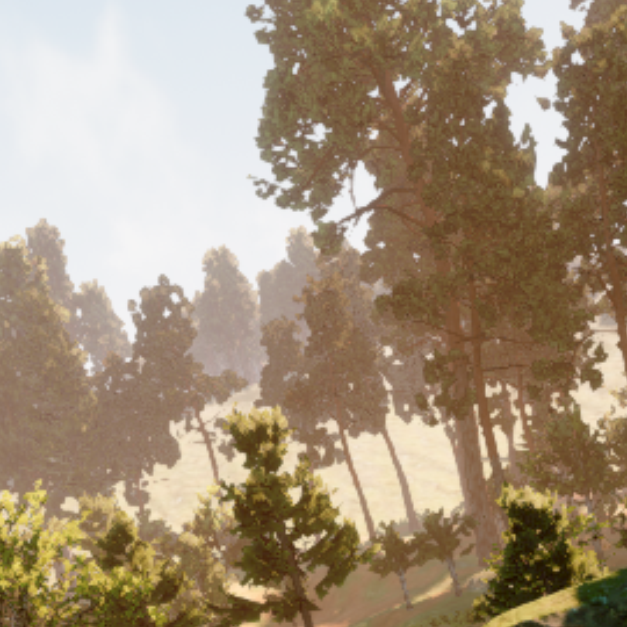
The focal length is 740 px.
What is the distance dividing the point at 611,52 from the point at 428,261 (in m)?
22.5

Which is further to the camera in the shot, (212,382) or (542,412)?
(212,382)

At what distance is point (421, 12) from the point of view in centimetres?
4862

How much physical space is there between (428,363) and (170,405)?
126 ft

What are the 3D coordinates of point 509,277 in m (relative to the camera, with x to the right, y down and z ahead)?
(11.40, -1.81, 43.40)

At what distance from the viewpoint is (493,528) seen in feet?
156

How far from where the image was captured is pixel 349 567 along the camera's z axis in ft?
87.5

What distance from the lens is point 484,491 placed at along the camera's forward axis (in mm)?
48132

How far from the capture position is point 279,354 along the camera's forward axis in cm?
7707

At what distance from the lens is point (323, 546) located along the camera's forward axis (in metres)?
26.9

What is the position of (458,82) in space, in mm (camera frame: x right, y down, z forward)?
(8337, -12330, 44832)

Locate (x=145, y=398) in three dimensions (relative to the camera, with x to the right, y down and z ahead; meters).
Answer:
(-17.46, 9.43, 79.91)

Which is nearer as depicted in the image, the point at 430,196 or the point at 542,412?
the point at 430,196

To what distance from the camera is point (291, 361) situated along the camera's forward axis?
76429mm

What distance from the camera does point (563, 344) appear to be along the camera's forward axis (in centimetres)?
4054

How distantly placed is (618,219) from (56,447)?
59.2 meters

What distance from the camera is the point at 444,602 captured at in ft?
131

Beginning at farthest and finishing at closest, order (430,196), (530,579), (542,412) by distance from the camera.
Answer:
1. (542,412)
2. (430,196)
3. (530,579)

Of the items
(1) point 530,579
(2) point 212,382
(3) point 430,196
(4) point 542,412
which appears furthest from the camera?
(2) point 212,382

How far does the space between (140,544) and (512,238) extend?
25591 millimetres

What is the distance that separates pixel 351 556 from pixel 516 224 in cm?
2178

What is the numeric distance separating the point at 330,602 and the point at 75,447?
37.4m
